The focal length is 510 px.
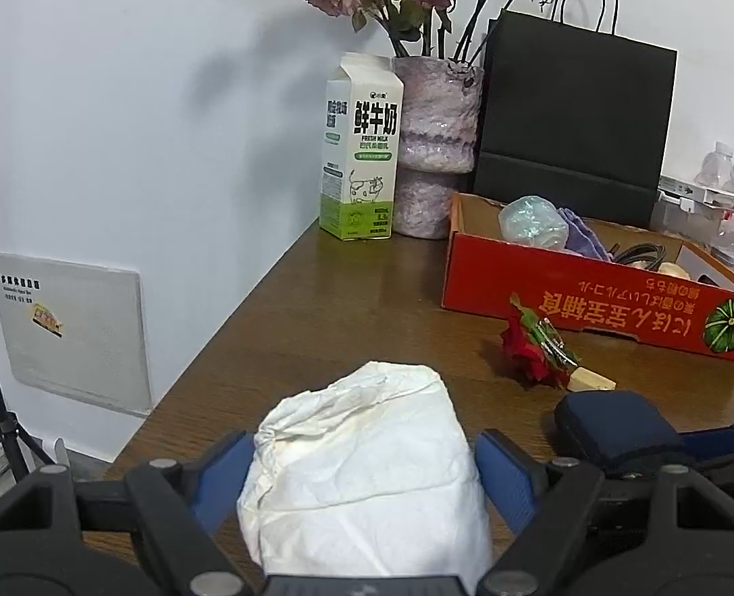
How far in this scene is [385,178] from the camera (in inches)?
24.04

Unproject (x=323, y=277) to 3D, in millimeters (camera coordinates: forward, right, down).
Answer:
(494, -43, -20)

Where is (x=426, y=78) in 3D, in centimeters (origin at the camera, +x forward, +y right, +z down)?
(57.9, 7.3, -27.2)

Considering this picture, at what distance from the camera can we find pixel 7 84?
2.474 ft

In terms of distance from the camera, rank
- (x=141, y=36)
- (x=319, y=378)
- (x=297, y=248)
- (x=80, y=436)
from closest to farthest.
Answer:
(x=319, y=378) → (x=297, y=248) → (x=141, y=36) → (x=80, y=436)

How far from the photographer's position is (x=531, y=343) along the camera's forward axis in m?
0.32

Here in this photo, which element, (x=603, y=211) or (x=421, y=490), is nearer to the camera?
(x=421, y=490)

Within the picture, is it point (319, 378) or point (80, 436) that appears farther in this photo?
point (80, 436)

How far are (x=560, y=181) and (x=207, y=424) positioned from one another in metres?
0.54

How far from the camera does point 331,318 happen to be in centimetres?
40.8

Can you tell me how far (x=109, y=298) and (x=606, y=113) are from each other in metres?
0.90

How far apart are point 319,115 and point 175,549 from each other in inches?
29.13

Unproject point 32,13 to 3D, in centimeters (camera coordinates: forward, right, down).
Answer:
(69.8, -64.5, -55.8)

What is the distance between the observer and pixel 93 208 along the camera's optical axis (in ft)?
2.73

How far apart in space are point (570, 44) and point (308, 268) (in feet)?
1.45

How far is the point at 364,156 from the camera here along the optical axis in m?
0.59

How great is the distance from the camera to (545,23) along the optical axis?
0.55m

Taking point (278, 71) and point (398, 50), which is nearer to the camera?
point (398, 50)

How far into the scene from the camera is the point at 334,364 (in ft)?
1.11

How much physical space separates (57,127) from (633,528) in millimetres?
1013

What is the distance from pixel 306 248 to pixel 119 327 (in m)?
0.54

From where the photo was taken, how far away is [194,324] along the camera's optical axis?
892 millimetres

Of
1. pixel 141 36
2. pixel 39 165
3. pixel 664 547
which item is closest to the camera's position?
pixel 664 547
